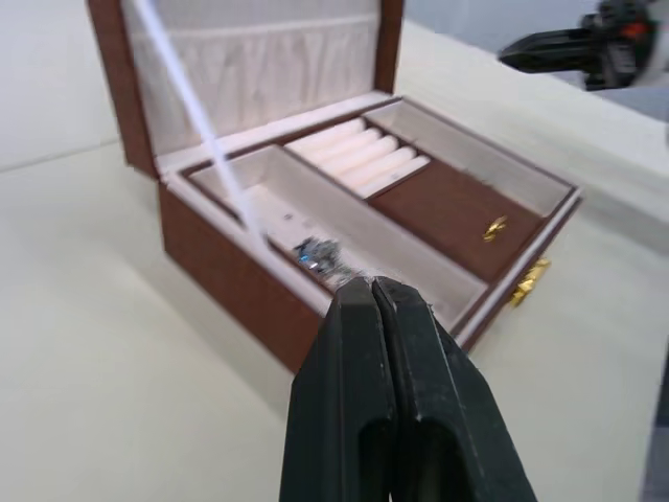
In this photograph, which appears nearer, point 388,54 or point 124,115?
point 124,115

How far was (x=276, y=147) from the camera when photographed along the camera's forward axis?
0.252m

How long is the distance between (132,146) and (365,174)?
0.425ft

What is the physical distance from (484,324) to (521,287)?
0.063 metres

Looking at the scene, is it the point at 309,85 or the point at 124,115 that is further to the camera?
the point at 309,85

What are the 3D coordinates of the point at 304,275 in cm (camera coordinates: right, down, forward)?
(-1.3, 1.1, 17.4)

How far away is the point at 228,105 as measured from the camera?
9.32 inches

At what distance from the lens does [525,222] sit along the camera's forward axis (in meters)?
0.238

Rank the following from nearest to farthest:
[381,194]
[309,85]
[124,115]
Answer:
[124,115], [381,194], [309,85]

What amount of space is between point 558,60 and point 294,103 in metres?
0.220

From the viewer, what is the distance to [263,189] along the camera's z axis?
256 mm

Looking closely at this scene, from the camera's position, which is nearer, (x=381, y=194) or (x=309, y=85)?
(x=381, y=194)

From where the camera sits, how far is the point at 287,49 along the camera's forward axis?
25.8cm

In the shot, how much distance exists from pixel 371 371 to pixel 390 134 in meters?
0.253

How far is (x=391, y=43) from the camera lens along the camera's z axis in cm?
32.2

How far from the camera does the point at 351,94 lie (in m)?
0.326

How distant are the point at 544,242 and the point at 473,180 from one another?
0.194 ft

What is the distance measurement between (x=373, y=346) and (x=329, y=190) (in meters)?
0.168

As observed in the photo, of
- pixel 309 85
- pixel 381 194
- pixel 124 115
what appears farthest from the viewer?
pixel 309 85

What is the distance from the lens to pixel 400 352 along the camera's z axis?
0.214 ft

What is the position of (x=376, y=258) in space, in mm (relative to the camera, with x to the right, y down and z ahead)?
(23, 5, 222)

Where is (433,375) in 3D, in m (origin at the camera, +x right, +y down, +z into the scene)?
(0.015, 0.019, 0.062)

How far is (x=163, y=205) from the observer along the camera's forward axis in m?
0.209
